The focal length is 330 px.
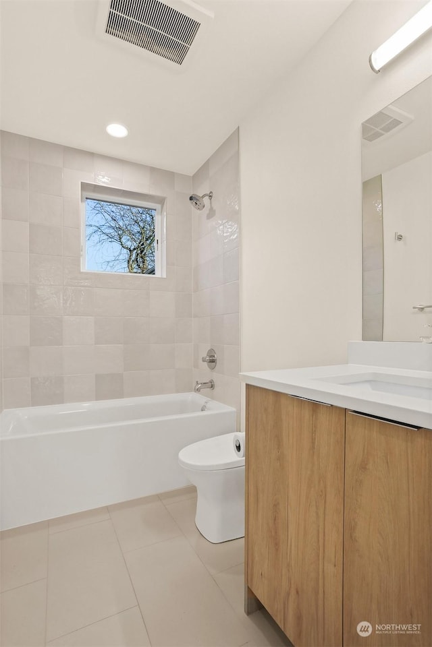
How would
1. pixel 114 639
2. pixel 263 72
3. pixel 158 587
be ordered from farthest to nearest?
1. pixel 263 72
2. pixel 158 587
3. pixel 114 639

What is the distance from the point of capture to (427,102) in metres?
1.17

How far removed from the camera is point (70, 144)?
2598 mm

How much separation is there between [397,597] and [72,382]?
2.46 meters

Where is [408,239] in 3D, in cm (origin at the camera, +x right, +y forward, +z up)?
(73, 125, 32)

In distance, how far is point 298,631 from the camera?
943 millimetres

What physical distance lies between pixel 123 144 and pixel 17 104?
0.71m

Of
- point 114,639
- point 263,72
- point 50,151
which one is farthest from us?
point 50,151

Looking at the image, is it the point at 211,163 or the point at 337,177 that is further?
the point at 211,163

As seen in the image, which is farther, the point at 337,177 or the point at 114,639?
the point at 337,177

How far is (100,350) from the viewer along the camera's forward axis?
2709 mm

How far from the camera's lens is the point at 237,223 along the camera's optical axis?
2.39 metres

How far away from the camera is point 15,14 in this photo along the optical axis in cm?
154

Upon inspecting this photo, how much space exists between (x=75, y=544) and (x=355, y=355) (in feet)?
5.42

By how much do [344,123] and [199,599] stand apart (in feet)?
6.99

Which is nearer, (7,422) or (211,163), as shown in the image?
(7,422)

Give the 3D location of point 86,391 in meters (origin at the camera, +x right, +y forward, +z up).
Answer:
(-1.05, 2.66, -0.55)

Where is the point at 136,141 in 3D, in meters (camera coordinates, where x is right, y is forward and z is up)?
(-0.62, 2.54, 1.41)

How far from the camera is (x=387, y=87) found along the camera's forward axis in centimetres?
133

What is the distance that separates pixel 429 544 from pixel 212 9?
83.2 inches

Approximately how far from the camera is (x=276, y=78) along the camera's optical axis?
1.96 metres

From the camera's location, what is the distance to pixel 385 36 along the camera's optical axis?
135 cm

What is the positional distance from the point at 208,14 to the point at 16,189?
5.89 feet
